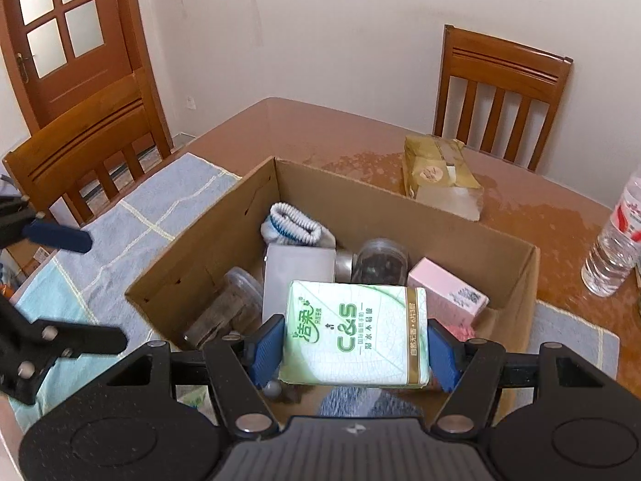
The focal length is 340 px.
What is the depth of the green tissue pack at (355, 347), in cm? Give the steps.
Real size ≈ 3.8 cm
Edge pixels: (353, 385), (359, 284)
Size in the image = √((359 − 353)² + (385 − 284)²) = 101 px
Distance = focal length × real size ÷ size in the image = 340 × 3.8 ÷ 101 = 12.8 cm
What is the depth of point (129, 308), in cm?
33.0
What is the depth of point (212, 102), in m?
1.542
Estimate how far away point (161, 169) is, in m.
0.516
